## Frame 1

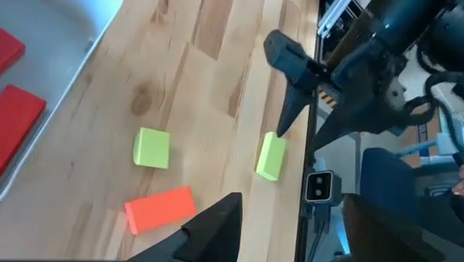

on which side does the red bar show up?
left
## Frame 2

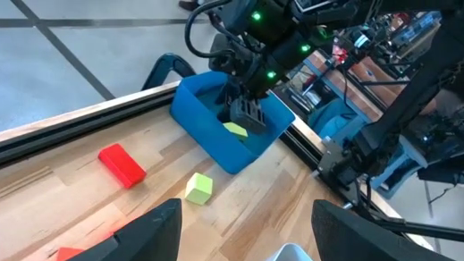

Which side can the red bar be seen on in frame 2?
left
